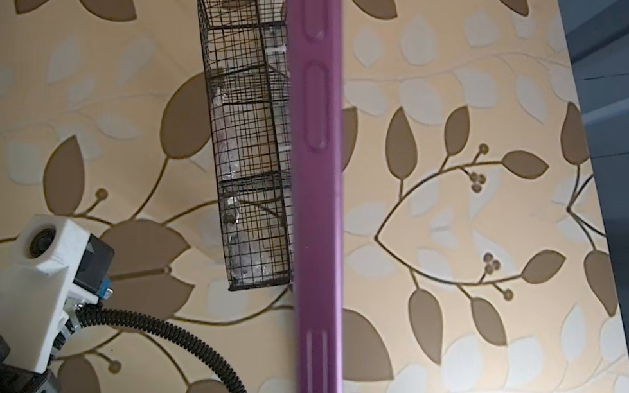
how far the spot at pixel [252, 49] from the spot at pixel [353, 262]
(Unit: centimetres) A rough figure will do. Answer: 34 cm.
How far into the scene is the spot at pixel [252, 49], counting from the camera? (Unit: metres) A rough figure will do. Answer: 0.64 m.
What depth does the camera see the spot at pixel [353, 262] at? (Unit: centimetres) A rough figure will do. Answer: 67 cm.
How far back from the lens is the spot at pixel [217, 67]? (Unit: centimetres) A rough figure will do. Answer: 63 cm.
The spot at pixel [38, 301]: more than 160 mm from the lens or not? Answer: Yes.
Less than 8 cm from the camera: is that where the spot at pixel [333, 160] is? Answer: Yes.
